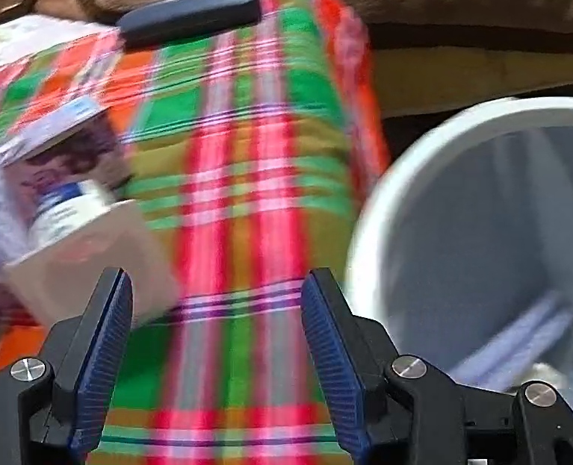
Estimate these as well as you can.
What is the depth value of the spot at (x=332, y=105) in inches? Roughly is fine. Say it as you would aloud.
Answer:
twelve inches
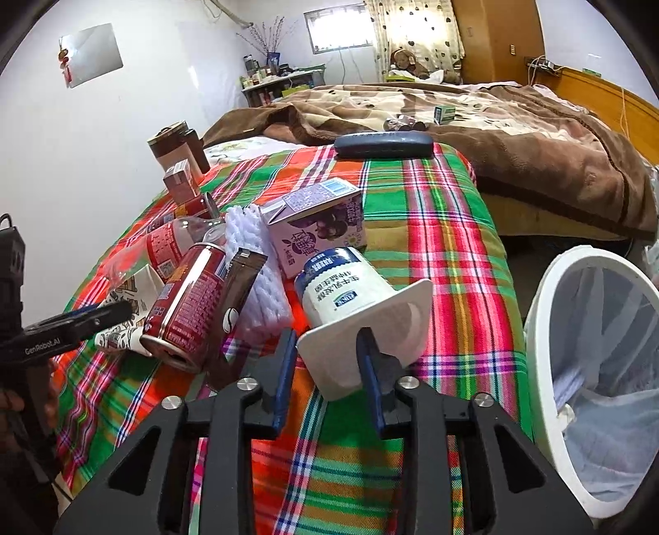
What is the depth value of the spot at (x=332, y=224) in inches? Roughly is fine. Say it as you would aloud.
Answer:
seven inches
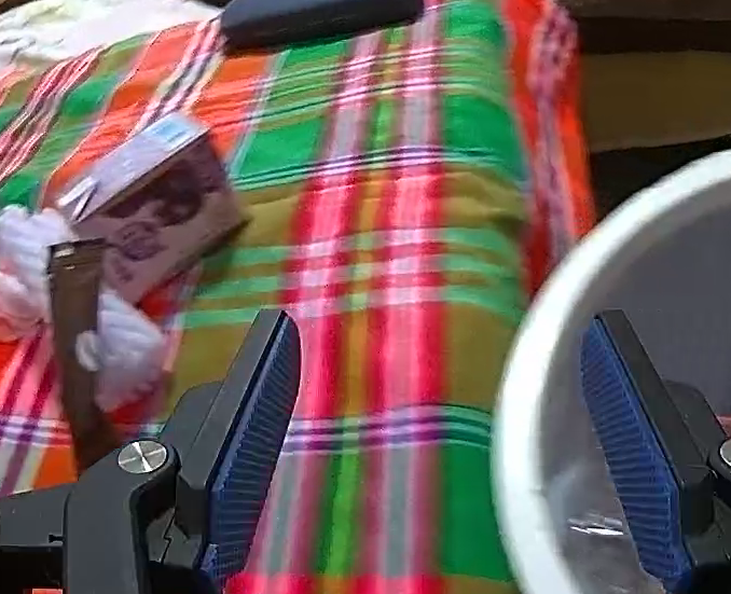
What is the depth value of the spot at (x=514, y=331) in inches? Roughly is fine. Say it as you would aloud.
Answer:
nine inches
